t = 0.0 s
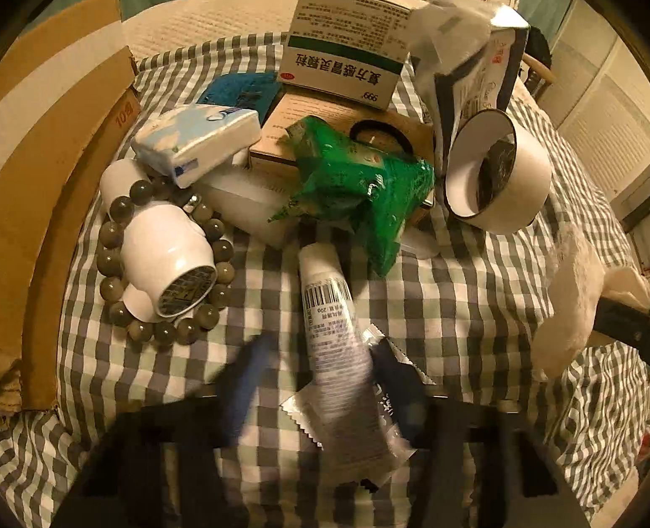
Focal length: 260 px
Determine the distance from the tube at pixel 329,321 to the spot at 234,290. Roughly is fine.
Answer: 5 centimeters
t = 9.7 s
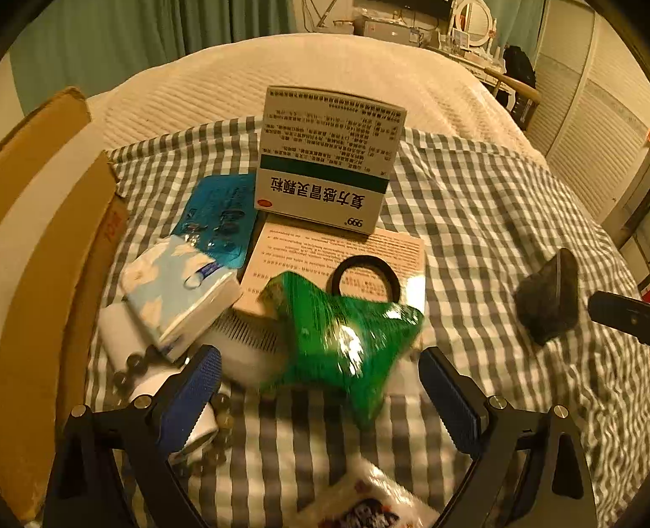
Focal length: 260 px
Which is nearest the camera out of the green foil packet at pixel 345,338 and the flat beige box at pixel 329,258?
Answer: the green foil packet
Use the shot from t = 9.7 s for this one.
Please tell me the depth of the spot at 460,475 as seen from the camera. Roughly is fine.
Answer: 9 centimeters
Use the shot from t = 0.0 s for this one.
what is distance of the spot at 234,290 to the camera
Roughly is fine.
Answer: 12 centimeters
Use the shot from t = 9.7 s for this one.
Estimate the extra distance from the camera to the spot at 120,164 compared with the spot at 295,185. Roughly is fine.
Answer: 9 centimeters
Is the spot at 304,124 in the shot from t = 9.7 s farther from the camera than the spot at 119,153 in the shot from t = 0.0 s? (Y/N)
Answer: N
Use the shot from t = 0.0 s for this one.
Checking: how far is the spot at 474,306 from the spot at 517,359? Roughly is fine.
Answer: 4 centimeters
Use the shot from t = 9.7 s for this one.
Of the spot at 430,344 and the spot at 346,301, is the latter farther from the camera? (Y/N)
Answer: N
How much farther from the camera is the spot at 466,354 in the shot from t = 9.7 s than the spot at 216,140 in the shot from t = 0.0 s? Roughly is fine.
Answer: 4 centimeters
